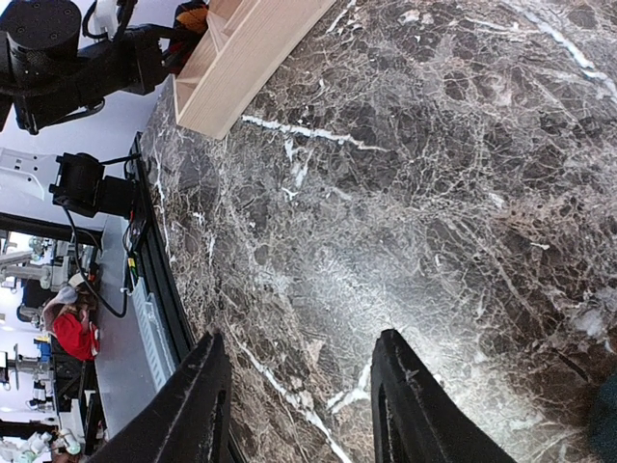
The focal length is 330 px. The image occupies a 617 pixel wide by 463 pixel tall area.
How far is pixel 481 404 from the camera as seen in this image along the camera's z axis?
0.12 meters

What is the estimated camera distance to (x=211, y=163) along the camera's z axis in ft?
1.10

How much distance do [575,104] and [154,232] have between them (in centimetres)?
46.4

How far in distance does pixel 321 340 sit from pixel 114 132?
65.7cm

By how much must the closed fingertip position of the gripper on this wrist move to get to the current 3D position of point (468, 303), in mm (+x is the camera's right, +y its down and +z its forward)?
(75, 2, 53)

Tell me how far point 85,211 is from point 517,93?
0.53 m

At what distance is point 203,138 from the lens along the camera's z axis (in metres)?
0.36

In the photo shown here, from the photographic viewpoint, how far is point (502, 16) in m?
0.13

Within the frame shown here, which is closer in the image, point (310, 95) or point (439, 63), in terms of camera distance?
point (439, 63)

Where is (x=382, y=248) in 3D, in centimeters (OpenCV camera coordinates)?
(4.4, 0.9, 17.3)

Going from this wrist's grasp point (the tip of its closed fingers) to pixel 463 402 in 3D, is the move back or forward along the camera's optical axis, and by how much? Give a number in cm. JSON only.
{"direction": "forward", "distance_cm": 4.4}

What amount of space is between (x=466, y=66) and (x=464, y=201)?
0.08 m

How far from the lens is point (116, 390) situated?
0.49 meters

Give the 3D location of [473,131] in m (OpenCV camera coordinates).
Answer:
(0.086, -0.050, 0.142)

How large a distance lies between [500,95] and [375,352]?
0.450ft

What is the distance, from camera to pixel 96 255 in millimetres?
750

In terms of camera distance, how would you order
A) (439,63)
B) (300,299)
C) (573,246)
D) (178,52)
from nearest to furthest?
(573,246), (439,63), (300,299), (178,52)

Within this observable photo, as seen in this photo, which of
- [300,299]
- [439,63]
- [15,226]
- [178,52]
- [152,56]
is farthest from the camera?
[15,226]

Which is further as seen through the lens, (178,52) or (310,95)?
(178,52)

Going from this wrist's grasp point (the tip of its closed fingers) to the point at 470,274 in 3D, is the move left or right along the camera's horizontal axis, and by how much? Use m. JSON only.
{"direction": "right", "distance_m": 0.077}

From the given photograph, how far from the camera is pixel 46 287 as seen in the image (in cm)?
105.6

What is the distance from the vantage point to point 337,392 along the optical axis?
175mm

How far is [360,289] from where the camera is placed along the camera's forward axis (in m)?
0.18

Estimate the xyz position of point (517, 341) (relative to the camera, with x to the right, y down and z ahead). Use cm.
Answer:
(9.2, 4.6, 11.4)

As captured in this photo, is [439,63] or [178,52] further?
[178,52]

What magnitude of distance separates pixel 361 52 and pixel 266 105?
103 mm

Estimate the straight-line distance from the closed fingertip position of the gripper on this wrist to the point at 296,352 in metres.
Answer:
0.13
